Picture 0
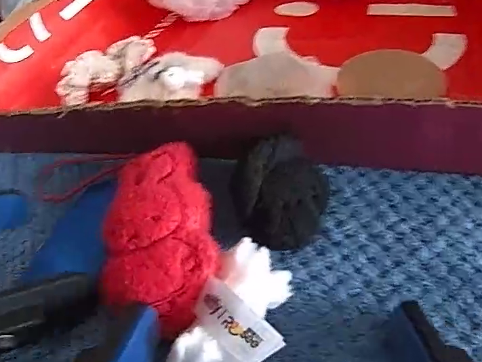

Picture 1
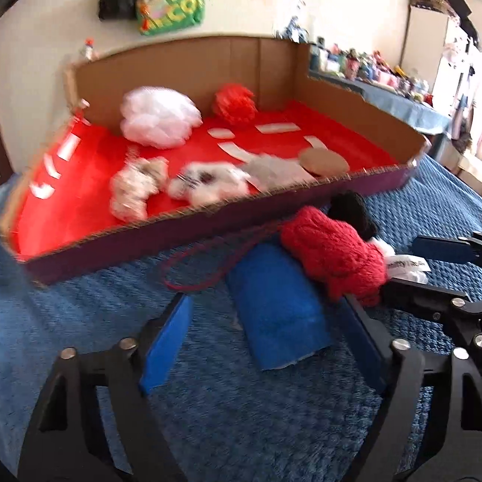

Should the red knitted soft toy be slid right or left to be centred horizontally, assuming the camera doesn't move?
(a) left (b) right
(a) left
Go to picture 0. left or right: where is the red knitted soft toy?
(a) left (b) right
(a) left
